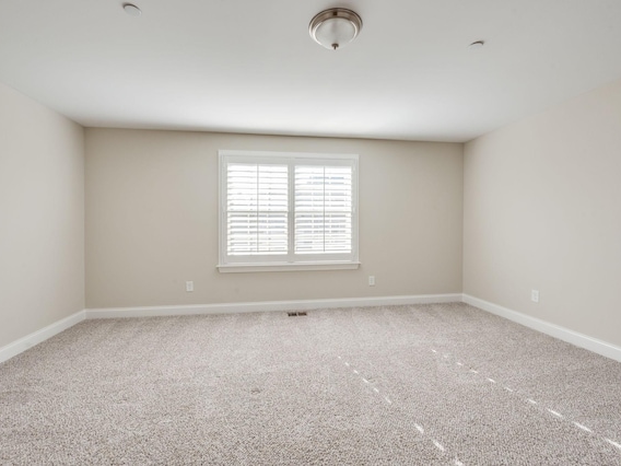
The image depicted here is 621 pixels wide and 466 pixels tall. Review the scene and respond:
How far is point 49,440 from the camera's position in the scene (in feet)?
5.35

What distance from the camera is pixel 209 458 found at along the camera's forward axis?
148 centimetres

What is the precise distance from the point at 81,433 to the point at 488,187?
4.57 metres

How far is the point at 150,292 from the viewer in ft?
12.7

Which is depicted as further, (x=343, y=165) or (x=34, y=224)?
(x=343, y=165)

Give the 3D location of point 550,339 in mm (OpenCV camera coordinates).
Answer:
(2370, 1051, 2954)

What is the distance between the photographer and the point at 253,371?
2388mm

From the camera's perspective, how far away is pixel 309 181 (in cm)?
411

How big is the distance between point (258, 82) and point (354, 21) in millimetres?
1067

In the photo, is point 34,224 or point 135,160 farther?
point 135,160

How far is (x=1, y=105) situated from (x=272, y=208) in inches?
104

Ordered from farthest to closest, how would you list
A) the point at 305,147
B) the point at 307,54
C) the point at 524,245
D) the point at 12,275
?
the point at 305,147 > the point at 524,245 > the point at 12,275 > the point at 307,54

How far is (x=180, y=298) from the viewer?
12.9 feet

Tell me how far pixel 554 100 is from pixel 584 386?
2.52 meters

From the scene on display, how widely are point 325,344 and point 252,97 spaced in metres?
2.44

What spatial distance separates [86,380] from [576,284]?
13.9 ft

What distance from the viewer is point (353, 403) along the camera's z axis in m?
1.92

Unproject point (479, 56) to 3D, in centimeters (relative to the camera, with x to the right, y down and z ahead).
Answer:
(121, -126, 215)

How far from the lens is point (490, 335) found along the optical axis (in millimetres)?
3090

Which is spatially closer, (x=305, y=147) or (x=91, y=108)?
(x=91, y=108)

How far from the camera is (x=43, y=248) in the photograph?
311 cm

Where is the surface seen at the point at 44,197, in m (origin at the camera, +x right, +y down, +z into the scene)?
(-2.67, -0.36, 3.12)

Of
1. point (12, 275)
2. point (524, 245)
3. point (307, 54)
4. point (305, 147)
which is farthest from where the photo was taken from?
point (305, 147)
